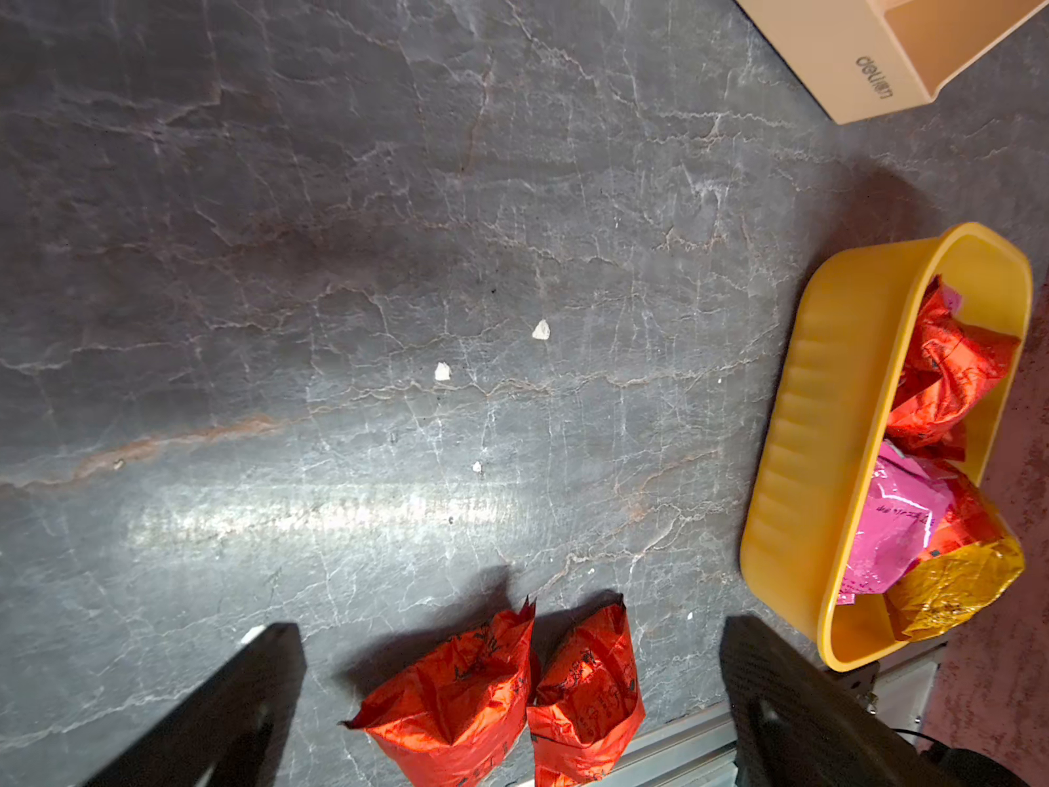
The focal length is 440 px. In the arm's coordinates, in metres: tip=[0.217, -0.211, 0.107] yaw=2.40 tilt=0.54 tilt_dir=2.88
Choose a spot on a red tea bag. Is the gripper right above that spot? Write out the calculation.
Red tea bag: pixel (446, 717)
Spot straight below the gripper: (400, 472)
Offset right in the image ~ 0.005 m
Offset up in the image ~ -0.087 m
Image right, in the arm's axes = (cos(yaw), sin(yaw)) = (cos(2.40), sin(2.40)) = (-0.737, 0.675)
Image up, in the arm's axes = (-sin(yaw), cos(yaw)) = (-0.675, -0.737)
Move = offset right * image right + offset up * image up = 0.005 * (-0.737, 0.675) + (-0.087) * (-0.675, -0.737) = (0.055, 0.067) m
New position = tip + move = (0.217, -0.211) + (0.055, 0.067) = (0.272, -0.144) m
Distance to move = sqrt(0.055**2 + 0.067**2) = 0.087 m
Lined up (within 0.02 m)? 0.087 >= 0.02, so no
